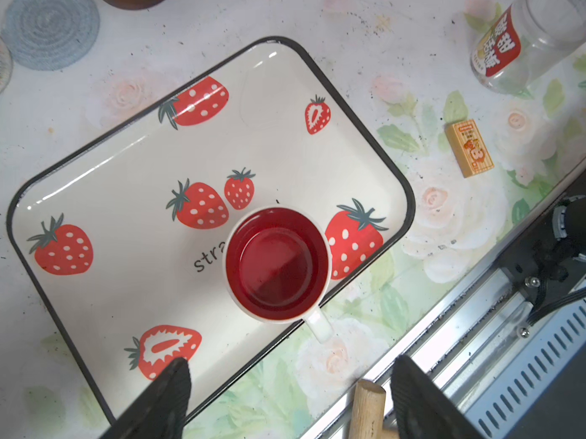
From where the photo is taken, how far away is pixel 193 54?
0.338 meters

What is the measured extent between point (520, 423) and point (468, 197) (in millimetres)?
220

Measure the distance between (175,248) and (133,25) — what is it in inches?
10.32

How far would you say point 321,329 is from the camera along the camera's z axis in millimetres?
227

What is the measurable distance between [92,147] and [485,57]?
1.494 ft

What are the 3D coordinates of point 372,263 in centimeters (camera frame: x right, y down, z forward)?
(8.5, 4.4, 30.7)

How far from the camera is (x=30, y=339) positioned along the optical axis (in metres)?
0.272

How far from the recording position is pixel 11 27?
0.322m

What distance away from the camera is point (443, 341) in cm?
30.0

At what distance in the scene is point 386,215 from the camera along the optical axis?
314 millimetres

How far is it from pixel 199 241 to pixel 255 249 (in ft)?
0.195

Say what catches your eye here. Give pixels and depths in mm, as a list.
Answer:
- cream strawberry tray (108, 214): 294 mm
- grey-blue woven coaster (50, 25): 326 mm
- white red-lined mug (276, 263): 289 mm

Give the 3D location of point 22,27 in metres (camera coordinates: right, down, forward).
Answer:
(-0.314, -0.209, 0.323)

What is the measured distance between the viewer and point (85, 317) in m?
0.272

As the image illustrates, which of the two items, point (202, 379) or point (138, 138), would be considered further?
point (138, 138)

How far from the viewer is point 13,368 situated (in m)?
0.267

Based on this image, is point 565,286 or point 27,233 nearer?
point 27,233

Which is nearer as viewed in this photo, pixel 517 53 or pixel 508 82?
pixel 517 53
